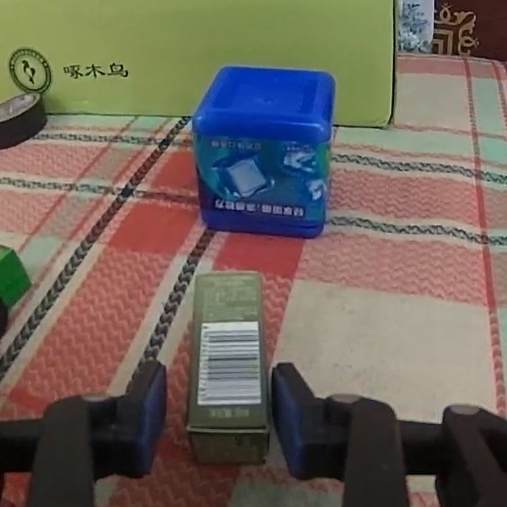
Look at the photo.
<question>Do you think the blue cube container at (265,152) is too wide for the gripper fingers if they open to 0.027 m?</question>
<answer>yes</answer>
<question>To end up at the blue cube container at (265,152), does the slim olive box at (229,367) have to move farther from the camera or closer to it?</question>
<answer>farther</answer>
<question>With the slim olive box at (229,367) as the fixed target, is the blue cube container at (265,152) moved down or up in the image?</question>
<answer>down</answer>
